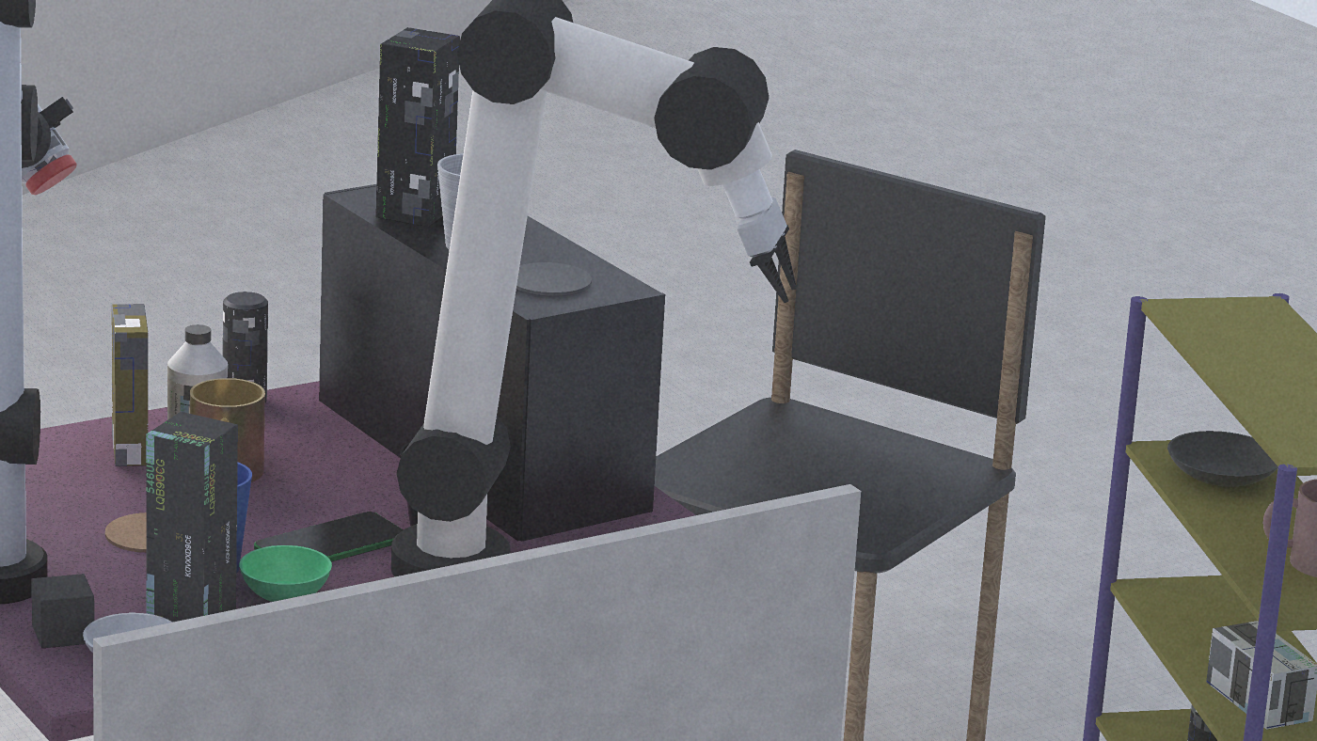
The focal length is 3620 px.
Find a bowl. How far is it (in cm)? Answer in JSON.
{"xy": [285, 571], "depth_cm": 387.9}
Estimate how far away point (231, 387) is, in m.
4.149
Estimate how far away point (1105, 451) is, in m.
6.520
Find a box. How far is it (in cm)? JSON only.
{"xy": [415, 123], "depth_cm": 412.8}
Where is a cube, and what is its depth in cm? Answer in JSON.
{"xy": [61, 609], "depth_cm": 369.6}
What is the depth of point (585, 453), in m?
4.018
